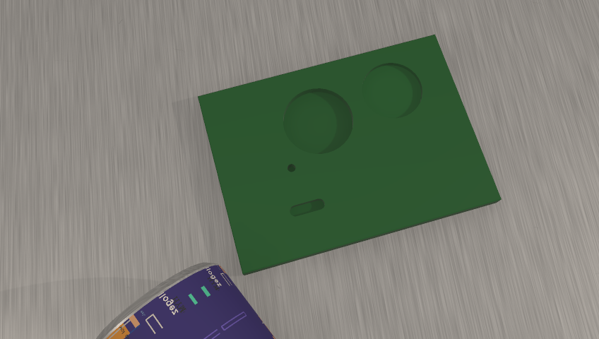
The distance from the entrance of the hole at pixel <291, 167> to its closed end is 0.6 centimetres.
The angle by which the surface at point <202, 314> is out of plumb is 60°.
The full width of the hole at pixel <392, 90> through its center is 3.7 centimetres.
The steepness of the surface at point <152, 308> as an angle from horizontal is 9°.
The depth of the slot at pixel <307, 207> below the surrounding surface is 0.4 centimetres.
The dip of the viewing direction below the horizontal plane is 73°.
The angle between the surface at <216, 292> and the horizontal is 53°.
